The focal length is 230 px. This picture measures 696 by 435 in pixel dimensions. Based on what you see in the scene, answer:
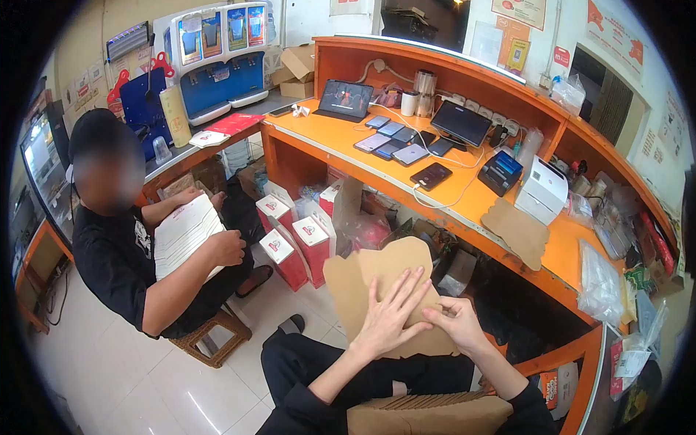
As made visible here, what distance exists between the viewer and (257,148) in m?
2.023

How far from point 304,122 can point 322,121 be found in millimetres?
84

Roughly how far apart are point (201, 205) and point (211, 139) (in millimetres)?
354

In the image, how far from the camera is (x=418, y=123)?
1.090m

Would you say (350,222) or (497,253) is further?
(350,222)

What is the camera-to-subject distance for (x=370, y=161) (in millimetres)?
765

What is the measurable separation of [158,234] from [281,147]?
2.766 feet

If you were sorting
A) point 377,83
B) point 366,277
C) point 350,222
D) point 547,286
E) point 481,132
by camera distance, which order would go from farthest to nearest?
point 377,83 > point 350,222 > point 481,132 > point 547,286 > point 366,277

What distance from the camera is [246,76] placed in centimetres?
114.4

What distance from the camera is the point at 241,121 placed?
1.008 metres

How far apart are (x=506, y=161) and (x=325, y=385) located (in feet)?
2.994

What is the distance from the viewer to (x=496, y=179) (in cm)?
68.5

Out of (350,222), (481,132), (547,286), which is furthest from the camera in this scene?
(350,222)

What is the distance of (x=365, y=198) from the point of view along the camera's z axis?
1.611m

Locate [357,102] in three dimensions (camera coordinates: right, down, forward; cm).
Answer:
(4.3, -58.6, 104.3)

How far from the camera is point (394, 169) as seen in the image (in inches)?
28.54

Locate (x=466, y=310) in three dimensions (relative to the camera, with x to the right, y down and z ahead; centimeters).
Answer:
(17.6, 13.8, 28.3)

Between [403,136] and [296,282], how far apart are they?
0.971 meters

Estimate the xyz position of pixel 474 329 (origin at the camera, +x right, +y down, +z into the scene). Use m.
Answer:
(0.180, 0.160, 0.257)

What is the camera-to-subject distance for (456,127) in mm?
882

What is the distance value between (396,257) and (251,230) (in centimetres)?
130.9

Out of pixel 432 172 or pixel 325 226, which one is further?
pixel 325 226

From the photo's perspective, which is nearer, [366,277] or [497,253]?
[366,277]
